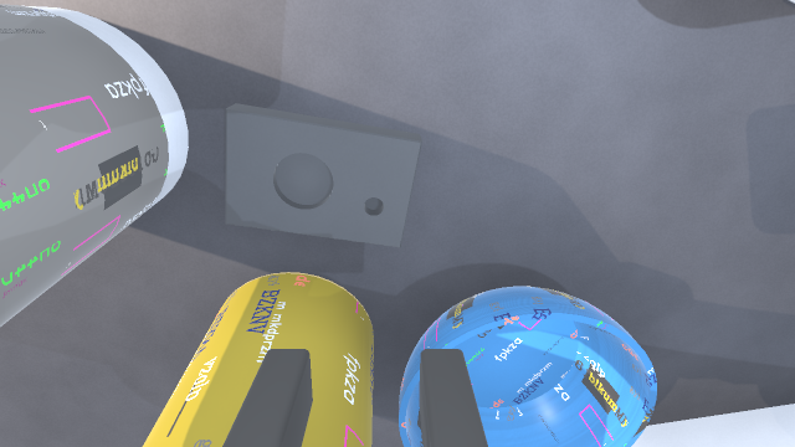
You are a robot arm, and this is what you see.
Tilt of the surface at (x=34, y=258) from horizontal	90°
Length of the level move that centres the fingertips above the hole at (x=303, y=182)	4 cm
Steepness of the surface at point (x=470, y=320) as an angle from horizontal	86°
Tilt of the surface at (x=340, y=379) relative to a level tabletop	90°
